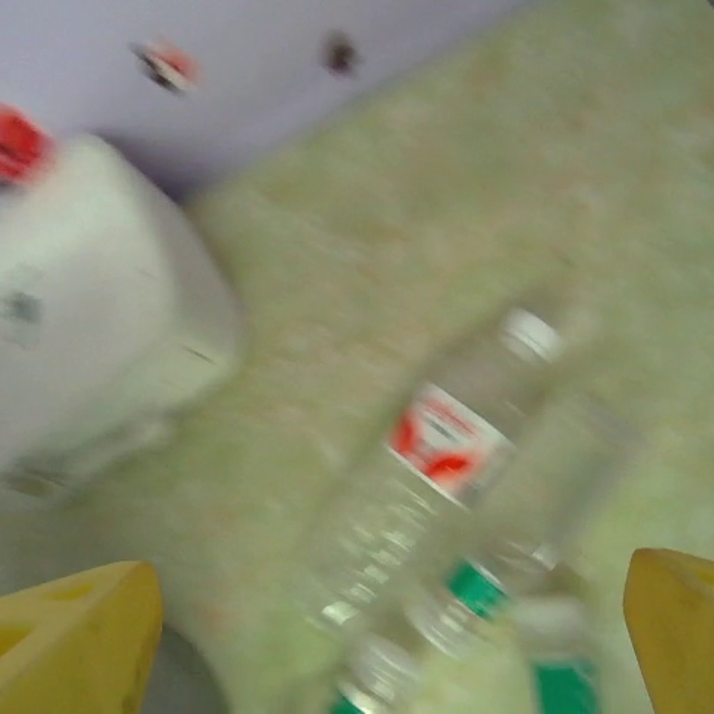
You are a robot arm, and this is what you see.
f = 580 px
Left or right of the gripper: the blurred red-white-label bottle near [444, 439]?
A) left
B) right
B)
What's the approach distance from the fingertips to the blurred red-white-label bottle near [444, 439]?
A) 5.5 centimetres
B) 21.5 centimetres
C) 10.9 centimetres
B)
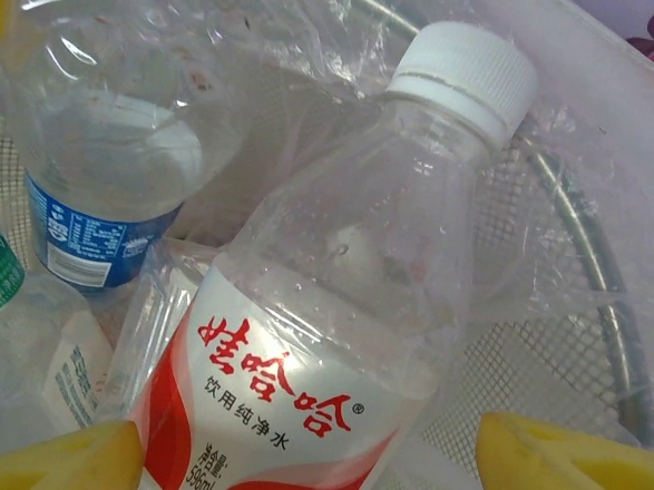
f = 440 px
Left or right of the gripper: the blue-labelled bottle near [96, 201]?
A) right
B) left
B)
What's the approach distance from the fingertips to the blue-labelled bottle near [96, 201]?
A) 6.8 centimetres
B) 3.1 centimetres
A)
